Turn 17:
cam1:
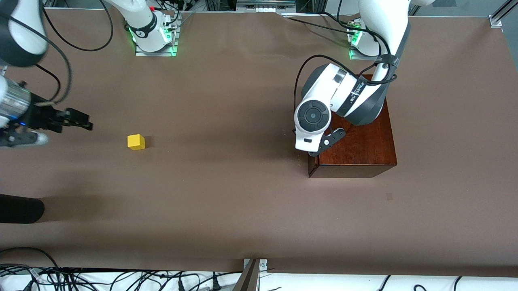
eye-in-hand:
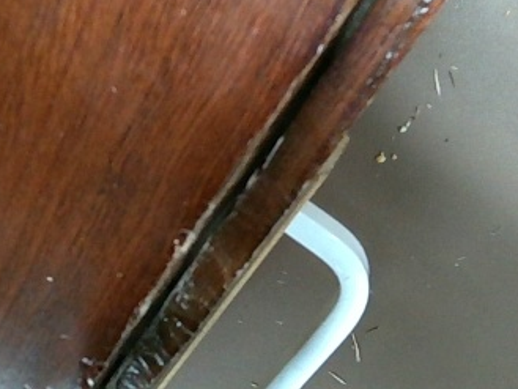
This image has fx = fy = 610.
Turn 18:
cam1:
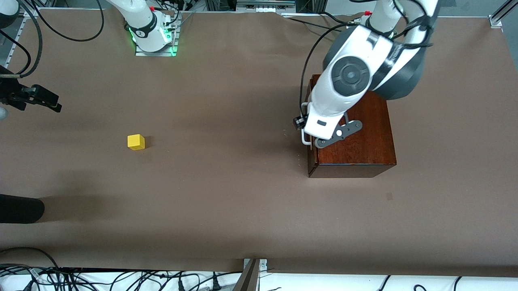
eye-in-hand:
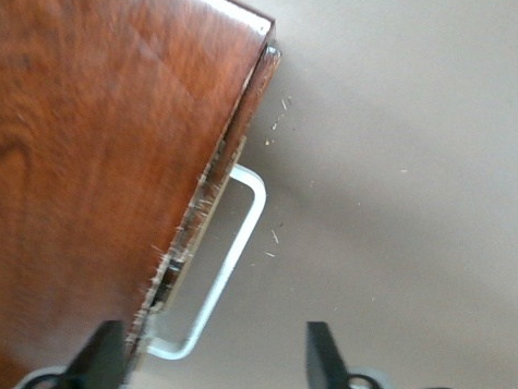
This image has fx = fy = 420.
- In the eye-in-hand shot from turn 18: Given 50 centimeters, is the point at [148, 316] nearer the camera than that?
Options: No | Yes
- Yes
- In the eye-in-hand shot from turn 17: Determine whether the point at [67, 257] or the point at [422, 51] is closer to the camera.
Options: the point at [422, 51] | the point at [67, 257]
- the point at [67, 257]
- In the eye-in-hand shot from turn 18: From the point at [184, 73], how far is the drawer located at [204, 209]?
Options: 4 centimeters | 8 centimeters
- 8 centimeters
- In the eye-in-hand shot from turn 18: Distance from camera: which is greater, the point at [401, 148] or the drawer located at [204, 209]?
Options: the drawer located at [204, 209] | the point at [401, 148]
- the point at [401, 148]
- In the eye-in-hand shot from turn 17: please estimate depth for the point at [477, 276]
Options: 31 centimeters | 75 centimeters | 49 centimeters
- 31 centimeters
